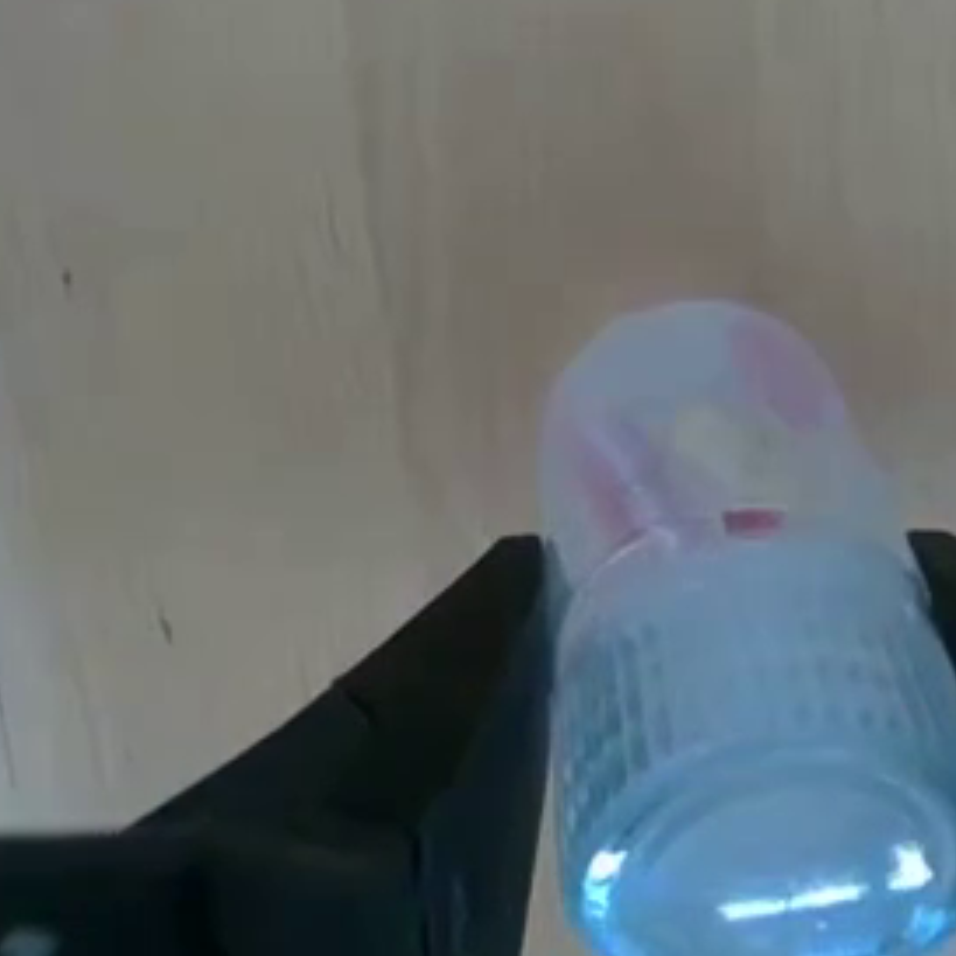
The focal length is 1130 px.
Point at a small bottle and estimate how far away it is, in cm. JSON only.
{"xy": [779, 789], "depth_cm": 7.5}
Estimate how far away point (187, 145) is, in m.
0.133
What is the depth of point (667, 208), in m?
0.136
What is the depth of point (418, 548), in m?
0.146
